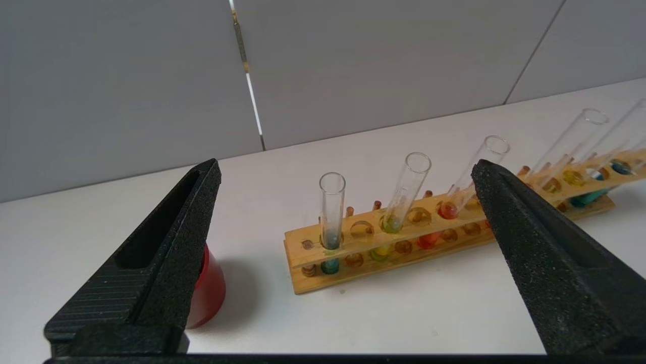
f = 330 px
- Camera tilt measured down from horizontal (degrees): 53
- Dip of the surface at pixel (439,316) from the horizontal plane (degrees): 0
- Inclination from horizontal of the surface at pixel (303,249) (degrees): 1
